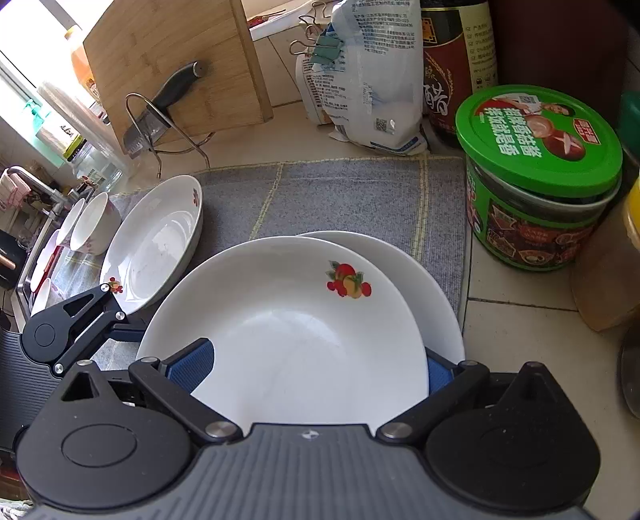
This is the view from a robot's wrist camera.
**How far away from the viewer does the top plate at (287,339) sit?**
The top plate at (287,339) sits about 16.5 cm away.

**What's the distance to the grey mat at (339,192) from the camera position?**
Roughly 24.5 cm.

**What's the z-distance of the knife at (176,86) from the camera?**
Somewhere near 24.4 cm.

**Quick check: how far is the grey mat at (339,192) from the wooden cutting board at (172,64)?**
Around 24.9 cm.

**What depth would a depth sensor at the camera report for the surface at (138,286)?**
About 30.5 cm from the camera.

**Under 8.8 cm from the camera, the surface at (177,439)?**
Yes.

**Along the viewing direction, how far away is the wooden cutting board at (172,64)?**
That's 24.9 cm.

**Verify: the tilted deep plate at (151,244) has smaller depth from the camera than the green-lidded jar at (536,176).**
No.

